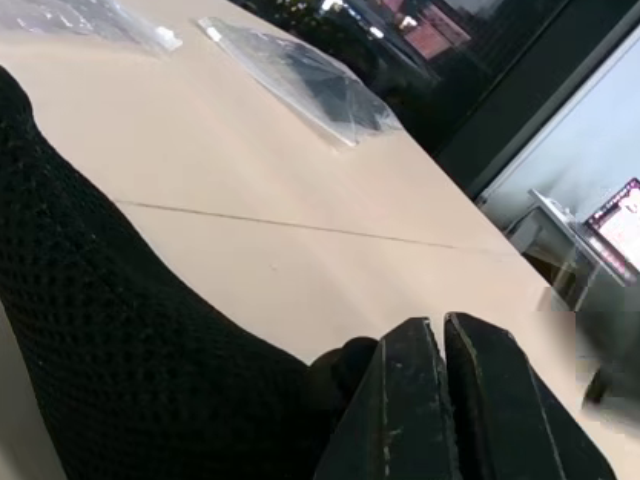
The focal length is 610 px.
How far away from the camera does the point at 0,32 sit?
1.014 ft

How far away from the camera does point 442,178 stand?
72.6 cm

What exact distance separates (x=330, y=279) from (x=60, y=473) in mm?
202

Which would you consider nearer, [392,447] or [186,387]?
[392,447]

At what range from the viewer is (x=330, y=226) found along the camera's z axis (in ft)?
1.30

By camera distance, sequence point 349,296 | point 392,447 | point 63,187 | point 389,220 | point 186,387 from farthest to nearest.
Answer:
1. point 389,220
2. point 349,296
3. point 63,187
4. point 186,387
5. point 392,447

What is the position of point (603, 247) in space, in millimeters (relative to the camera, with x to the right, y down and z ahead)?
(761, 19, 1574)

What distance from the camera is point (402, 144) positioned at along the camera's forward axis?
722 mm

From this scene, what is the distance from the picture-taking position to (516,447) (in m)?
0.06

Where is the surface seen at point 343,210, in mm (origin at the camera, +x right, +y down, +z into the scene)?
(17, -20, 431)

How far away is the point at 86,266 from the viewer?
0.422 feet

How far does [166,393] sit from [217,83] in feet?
1.24

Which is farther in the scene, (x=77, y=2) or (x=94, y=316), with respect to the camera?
(x=77, y=2)

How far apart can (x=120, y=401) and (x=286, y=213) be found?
25.5 cm

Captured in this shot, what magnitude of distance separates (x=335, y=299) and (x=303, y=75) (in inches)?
13.77

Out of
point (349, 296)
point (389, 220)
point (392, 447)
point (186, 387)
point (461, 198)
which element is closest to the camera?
point (392, 447)

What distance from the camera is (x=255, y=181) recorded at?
373mm

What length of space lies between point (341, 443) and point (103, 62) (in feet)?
1.12

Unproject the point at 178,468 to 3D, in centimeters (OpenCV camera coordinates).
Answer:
(-2.5, 4.0, 10.7)

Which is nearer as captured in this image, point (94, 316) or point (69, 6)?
point (94, 316)

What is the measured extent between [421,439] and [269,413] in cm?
4.2

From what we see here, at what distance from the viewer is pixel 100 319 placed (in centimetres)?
12.2

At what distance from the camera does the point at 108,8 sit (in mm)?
424
